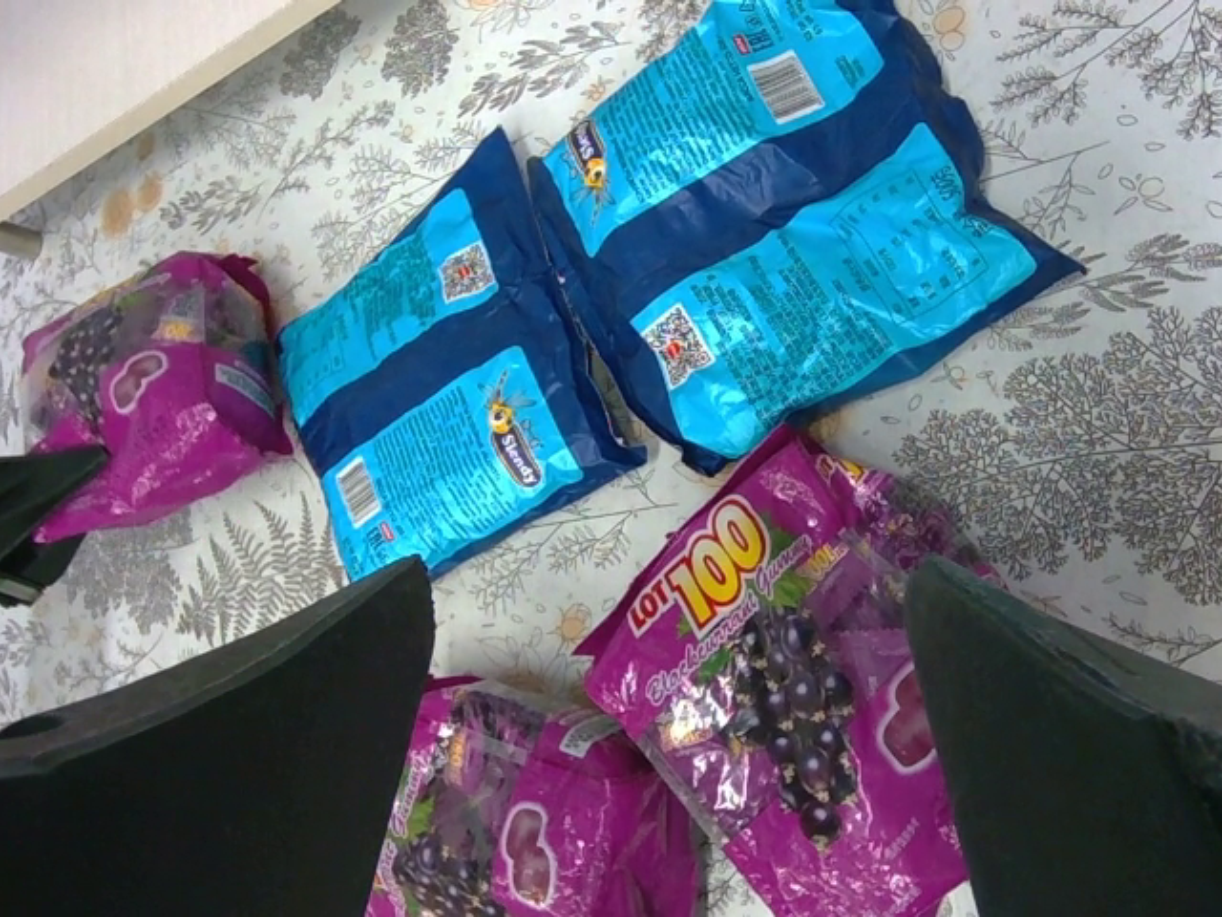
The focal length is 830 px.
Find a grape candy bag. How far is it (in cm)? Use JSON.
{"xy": [149, 373], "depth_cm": 43.7}
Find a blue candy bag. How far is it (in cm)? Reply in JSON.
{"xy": [436, 367], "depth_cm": 40.9}
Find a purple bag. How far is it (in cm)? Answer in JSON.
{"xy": [751, 679], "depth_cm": 29.8}
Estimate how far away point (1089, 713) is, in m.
0.08
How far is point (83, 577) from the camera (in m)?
0.59
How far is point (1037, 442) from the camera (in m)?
0.32
